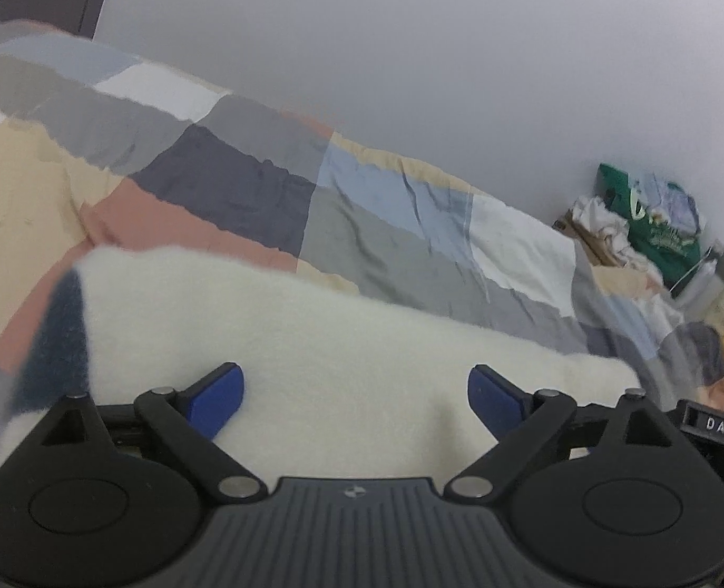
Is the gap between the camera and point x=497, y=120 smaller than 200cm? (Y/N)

Y

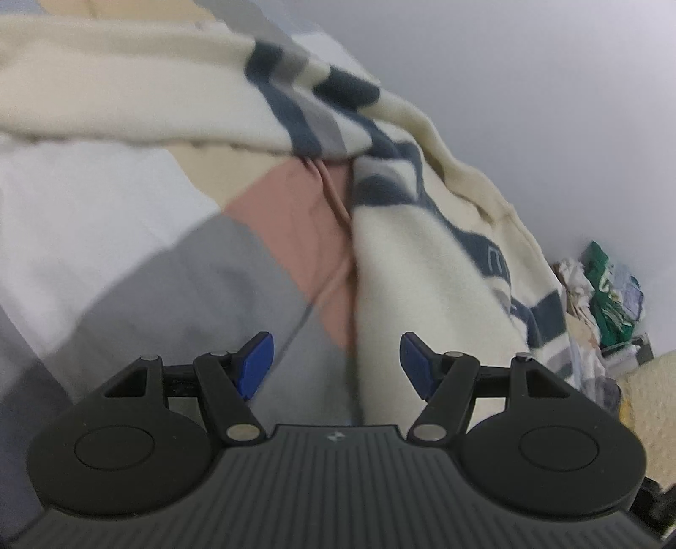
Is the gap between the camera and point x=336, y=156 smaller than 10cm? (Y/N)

N

